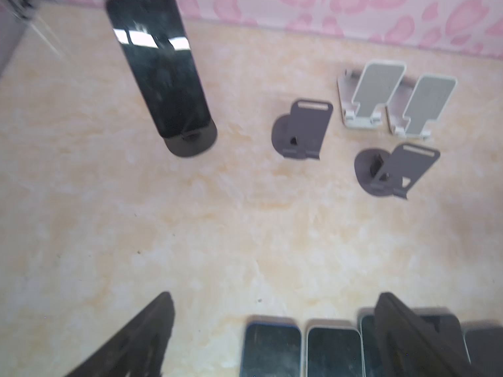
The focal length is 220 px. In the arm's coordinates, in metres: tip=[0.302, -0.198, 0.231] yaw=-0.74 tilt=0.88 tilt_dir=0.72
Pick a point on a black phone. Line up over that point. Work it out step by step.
Black phone: at (157, 67)
Going straight down, the gripper lands at: (249, 289)
Error right in the image ≈ -0.119 m
Error up in the image ≈ 0.226 m
Image right, in the arm's axes = (cos(yaw), sin(yaw)) = (cos(-0.74), sin(-0.74)) = (0.738, -0.674)
Image up, in the arm's axes = (-sin(yaw), cos(yaw)) = (0.674, 0.738)
Move = error right × image right + error up × image up = -0.119 × (0.738, -0.674) + 0.226 × (0.674, 0.738) = (0.065, 0.247) m
Target = tip + move = (0.302, -0.198) + (0.065, 0.247) = (0.367, 0.049) m
Distance to move = √(0.065² + 0.247²) = 0.255 m
Lined up before moving (within 0.02 m)? 0.255 ≥ 0.02, so no
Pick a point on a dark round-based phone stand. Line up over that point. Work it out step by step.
Dark round-based phone stand: at (192, 141)
Going straight down, the gripper lands at: (249, 289)
Error right in the image ≈ -0.098 m
Error up in the image ≈ 0.202 m
Image right, in the arm's axes = (cos(yaw), sin(yaw)) = (cos(-0.74), sin(-0.74)) = (0.738, -0.674)
Image up, in the arm's axes = (-sin(yaw), cos(yaw)) = (0.674, 0.738)
Move = error right × image right + error up × image up = -0.098 × (0.738, -0.674) + 0.202 × (0.674, 0.738) = (0.064, 0.215) m
Target = tip + move = (0.302, -0.198) + (0.064, 0.215) = (0.366, 0.017) m
Distance to move = √(0.064² + 0.215²) = 0.224 m
Lined up before moving (within 0.02 m)? 0.224 ≥ 0.02, so no
